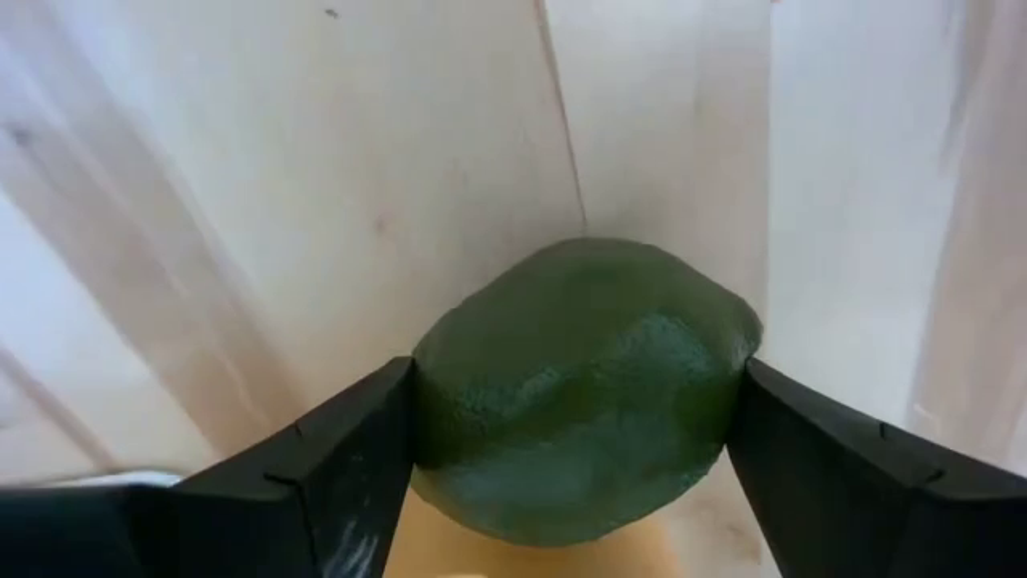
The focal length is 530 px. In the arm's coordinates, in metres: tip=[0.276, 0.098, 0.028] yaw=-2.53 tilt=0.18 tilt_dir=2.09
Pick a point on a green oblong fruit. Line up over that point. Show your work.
Green oblong fruit: at (583, 362)
Spot straight below the gripper: (570, 380)
Error right in the picture ≈ 0.000 m
Error up in the picture ≈ 0.014 m
Picture right, in the arm's axes = (cos(yaw), sin(yaw)) = (cos(-2.53), sin(-2.53)) = (-0.819, -0.574)
Picture up, in the arm's axes = (-sin(yaw), cos(yaw)) = (0.574, -0.819)
Move = error right * picture right + error up * picture up = 0.000 * (-0.819, -0.574) + 0.014 * (0.574, -0.819) = (0.008, -0.011) m
Goal = tip + move = (0.276, 0.098) + (0.008, -0.011) = (0.284, 0.087) m
Distance to move = sqrt(0.008^2 + (-0.011)^2) = 0.014 m
Lined up before the move (within 0.02 m)? 0.014 < 0.02, so yes
